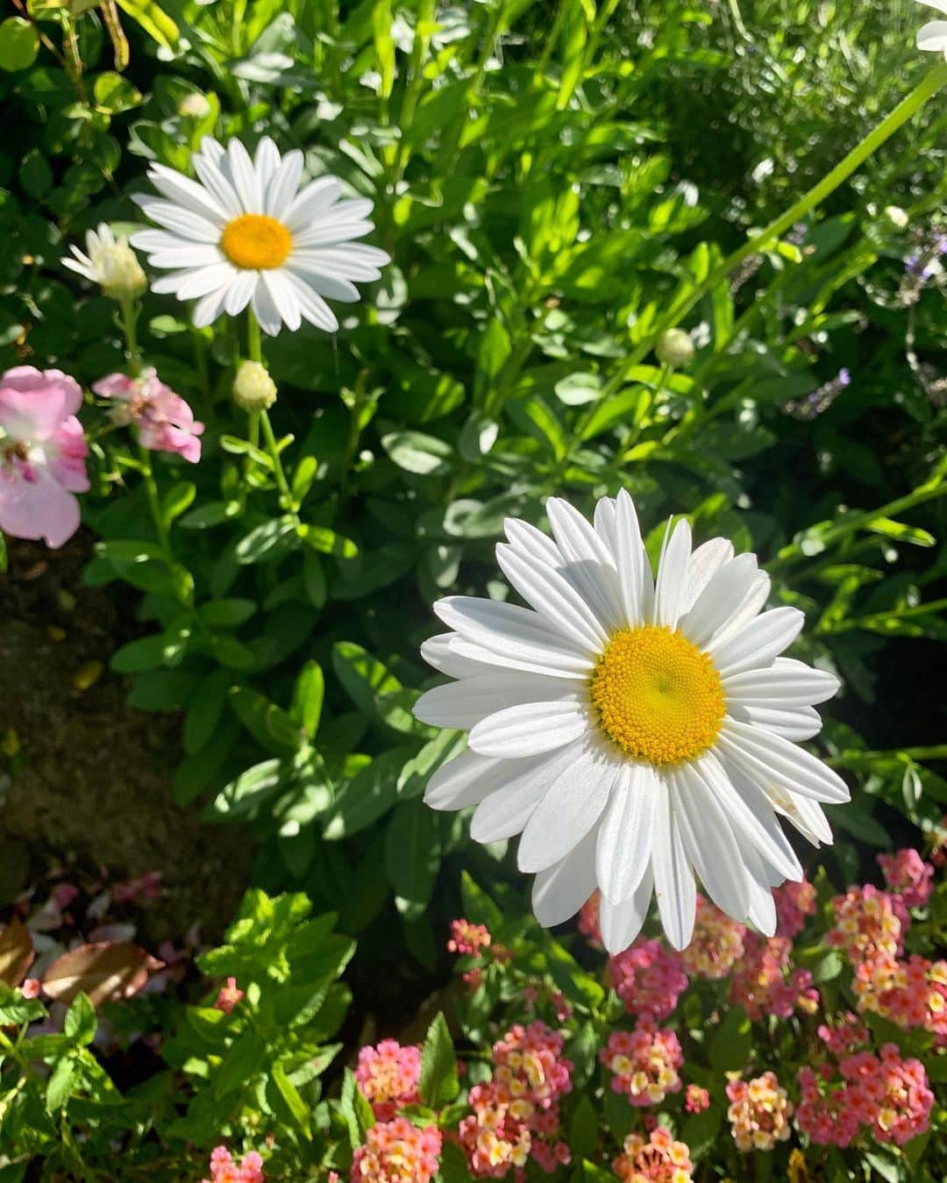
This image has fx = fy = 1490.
Prompt: Camera distance of the large white daisy at x=631, y=723 in meters? Digits only.
Response: 0.285

Prompt: Camera distance of the spot at x=509, y=687 in meters? Digits only.
Response: 0.283

Prompt: Camera distance of the pink lantana cluster at x=863, y=1094 in meters? Digits only.
Response: 0.353

Prompt: Camera distance of the yellow pollen disc at x=658, y=695 in meters? Digits only.
Response: 0.290

Prompt: Camera distance of the white petal at x=672, y=874 in meters? Digits only.
Response: 0.281

